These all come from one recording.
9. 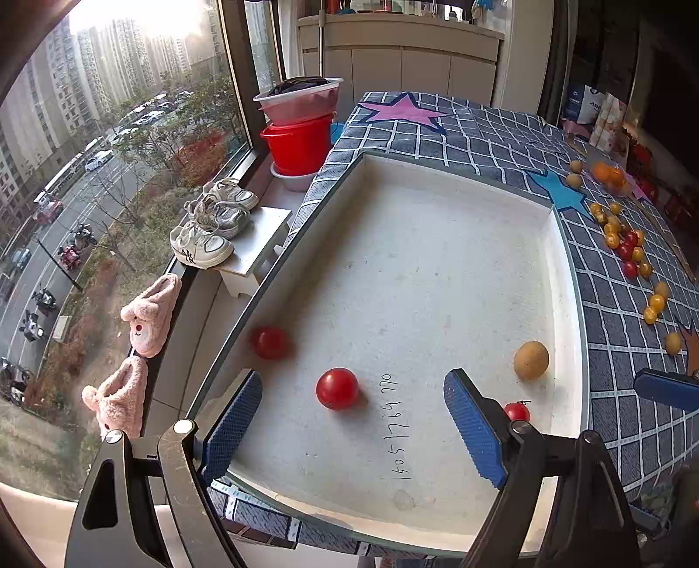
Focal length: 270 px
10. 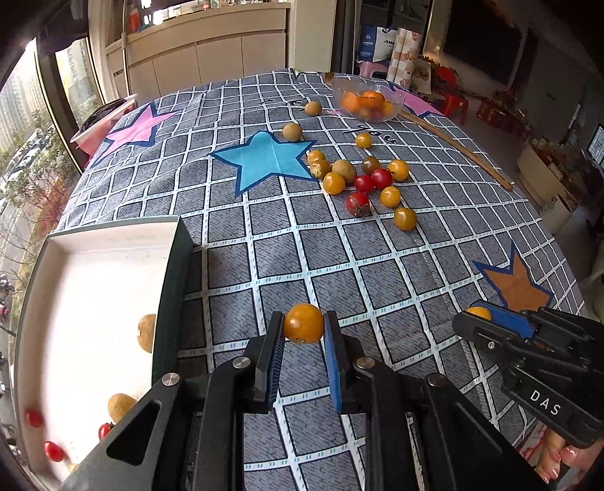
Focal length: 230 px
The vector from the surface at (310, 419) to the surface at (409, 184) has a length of 254 mm.
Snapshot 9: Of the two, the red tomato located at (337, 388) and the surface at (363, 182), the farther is the surface at (363, 182).
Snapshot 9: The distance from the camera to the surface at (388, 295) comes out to 188 mm.
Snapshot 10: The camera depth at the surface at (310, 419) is 122 mm.
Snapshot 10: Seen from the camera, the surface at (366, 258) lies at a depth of 188 mm.
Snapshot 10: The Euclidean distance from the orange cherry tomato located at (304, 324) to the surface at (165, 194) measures 215 mm.
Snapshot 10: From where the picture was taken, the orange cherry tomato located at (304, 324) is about 112 mm away.
